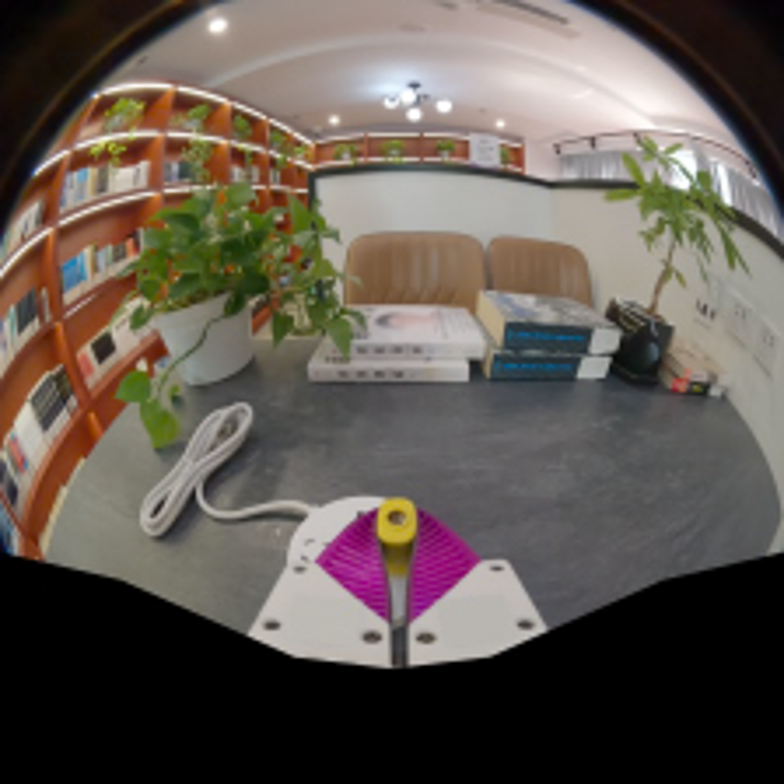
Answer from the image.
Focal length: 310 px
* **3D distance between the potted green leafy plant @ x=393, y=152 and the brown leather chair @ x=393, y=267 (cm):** 431
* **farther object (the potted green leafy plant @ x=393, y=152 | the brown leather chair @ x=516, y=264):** potted green leafy plant
